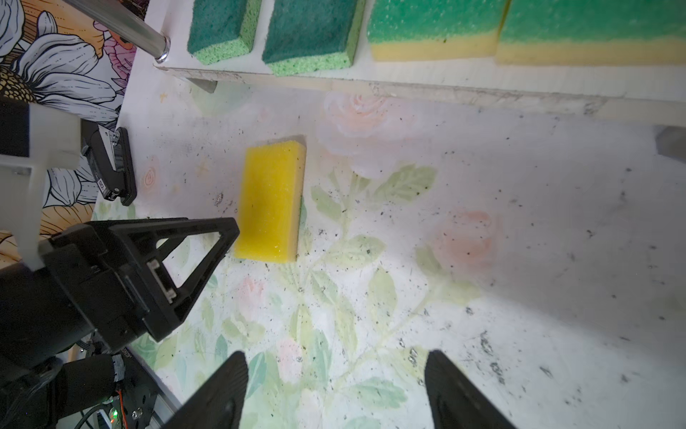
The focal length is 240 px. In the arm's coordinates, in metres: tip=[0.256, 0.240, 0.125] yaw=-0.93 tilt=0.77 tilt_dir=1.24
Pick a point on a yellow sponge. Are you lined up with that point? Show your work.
Yellow sponge: pixel (275, 163)
Going straight down, the gripper lands at: (401, 311)
Error right in the picture ≈ -0.117 m
Error up in the picture ≈ 0.132 m
Picture right, in the arm's axes = (cos(yaw), sin(yaw)) = (cos(-0.93), sin(-0.93)) = (0.598, -0.802)
Picture up, in the arm's axes = (-sin(yaw), cos(yaw)) = (0.802, 0.598)
Move = error right × picture right + error up × picture up = -0.117 × (0.598, -0.802) + 0.132 × (0.802, 0.598) = (0.036, 0.173) m
Target = tip + move = (0.256, 0.240) + (0.036, 0.173) = (0.292, 0.413) m
Distance to move = √(0.036² + 0.173²) = 0.177 m
Lined up (within 0.02 m)? 0.177 ≥ 0.02, so no
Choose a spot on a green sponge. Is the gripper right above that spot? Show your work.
Green sponge: pixel (225, 20)
Going straight down, the gripper lands at: (401, 311)
Error right in the picture ≈ -0.114 m
Error up in the picture ≈ 0.226 m
Picture right, in the arm's axes = (cos(yaw), sin(yaw)) = (cos(-0.93), sin(-0.93)) = (0.598, -0.802)
Picture up, in the arm's axes = (-sin(yaw), cos(yaw)) = (0.802, 0.598)
Move = error right × picture right + error up × picture up = -0.114 × (0.598, -0.802) + 0.226 × (0.802, 0.598) = (0.113, 0.227) m
Target = tip + move = (0.256, 0.240) + (0.113, 0.227) = (0.369, 0.467) m
Distance to move = √(0.113² + 0.227²) = 0.254 m
Lined up (within 0.02 m)? 0.254 ≥ 0.02, so no
